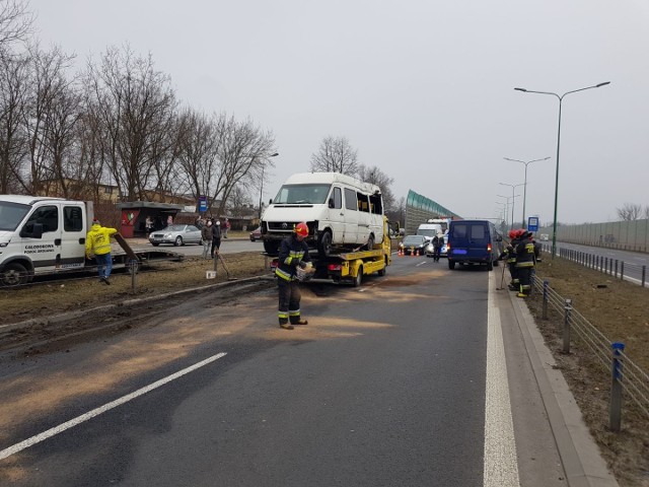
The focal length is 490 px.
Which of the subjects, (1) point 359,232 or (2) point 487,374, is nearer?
(2) point 487,374

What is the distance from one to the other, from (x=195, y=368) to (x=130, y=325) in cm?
301

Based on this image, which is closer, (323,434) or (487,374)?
(323,434)

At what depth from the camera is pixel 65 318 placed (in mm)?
8695

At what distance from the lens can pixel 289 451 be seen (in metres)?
3.90

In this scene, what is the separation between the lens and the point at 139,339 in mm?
7609

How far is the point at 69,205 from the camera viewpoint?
40.8 ft

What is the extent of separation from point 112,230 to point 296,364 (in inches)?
331

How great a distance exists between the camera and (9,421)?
4.43 m

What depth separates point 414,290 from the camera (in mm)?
14328

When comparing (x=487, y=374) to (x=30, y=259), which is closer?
(x=487, y=374)

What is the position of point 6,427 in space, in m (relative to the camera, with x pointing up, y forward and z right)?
(-1.60, 4.30, -2.77)

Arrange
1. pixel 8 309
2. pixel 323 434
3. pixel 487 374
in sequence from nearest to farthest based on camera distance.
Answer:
1. pixel 323 434
2. pixel 487 374
3. pixel 8 309

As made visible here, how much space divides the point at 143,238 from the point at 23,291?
1038 inches

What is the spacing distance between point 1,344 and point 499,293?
12.0 metres

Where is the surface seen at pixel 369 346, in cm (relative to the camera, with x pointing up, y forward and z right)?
(-156, 747, 68)

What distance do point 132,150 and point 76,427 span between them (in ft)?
131

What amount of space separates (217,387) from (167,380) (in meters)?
0.63

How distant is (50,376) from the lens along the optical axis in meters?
5.74

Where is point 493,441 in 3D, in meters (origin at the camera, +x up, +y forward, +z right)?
(-1.68, 4.17, 1.43)

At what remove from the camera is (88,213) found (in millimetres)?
13039

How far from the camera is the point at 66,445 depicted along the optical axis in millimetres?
3947

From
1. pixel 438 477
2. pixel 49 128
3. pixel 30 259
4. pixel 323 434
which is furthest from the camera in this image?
pixel 49 128
